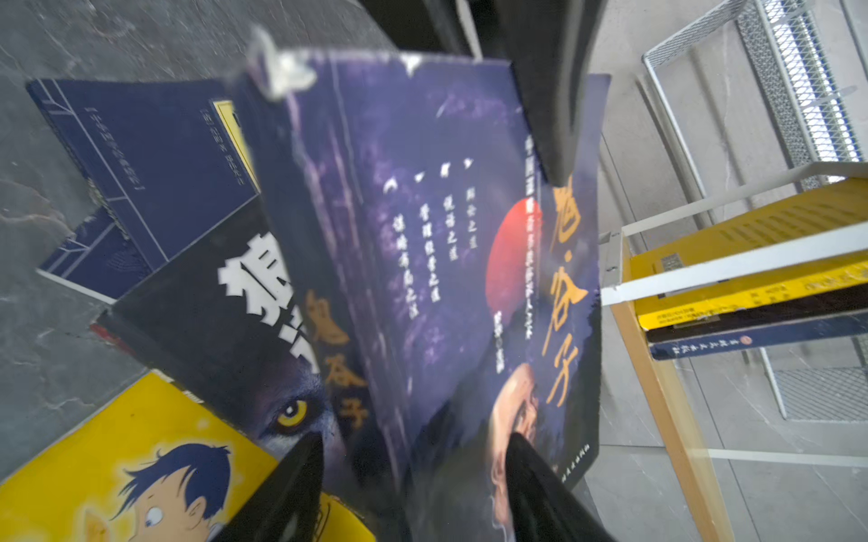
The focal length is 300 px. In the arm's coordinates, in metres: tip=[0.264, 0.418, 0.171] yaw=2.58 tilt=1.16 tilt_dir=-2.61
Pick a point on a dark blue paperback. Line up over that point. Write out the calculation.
Dark blue paperback: at (441, 254)
Where the gripper would land: (411, 445)
Gap right in the image ≈ -0.027 m, ignoring height (the point only appears right of the landing spot because of the viewpoint)
Gap up in the image ≈ 0.039 m
Image right, in the arm's axes = (cos(yaw), sin(yaw)) = (cos(2.58), sin(2.58)) = (-0.846, 0.533)
Image up, in the arm's axes = (-sin(yaw), cos(yaw)) = (-0.533, -0.846)
Move = gap right × image right + gap up × image up = -0.027 × (-0.846, 0.533) + 0.039 × (-0.533, -0.846) = (0.002, -0.047) m
Goal = tip + move = (0.264, 0.418) + (0.002, -0.047) = (0.266, 0.371) m
Distance to move = √(0.002² + (-0.047)²) = 0.047 m
Lined up to begin with (within 0.02 m)? 0.047 ≥ 0.02, so no
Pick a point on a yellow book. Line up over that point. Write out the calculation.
Yellow book: at (757, 232)
Where the gripper would land: (411, 445)
Gap right in the image ≈ 0.263 m
Gap up in the image ≈ 0.142 m
Image right, in the arm's axes = (cos(yaw), sin(yaw)) = (cos(2.58), sin(2.58)) = (-0.846, 0.533)
Image up, in the arm's axes = (-sin(yaw), cos(yaw)) = (-0.533, -0.846)
Move = gap right × image right + gap up × image up = 0.263 × (-0.846, 0.533) + 0.142 × (-0.533, -0.846) = (-0.298, 0.020) m
Goal = tip + move = (0.264, 0.418) + (-0.298, 0.020) = (-0.034, 0.438) m
Distance to move = √((-0.298)² + 0.020²) = 0.299 m
Lined up to begin with (within 0.02 m)? 0.299 ≥ 0.02, so no
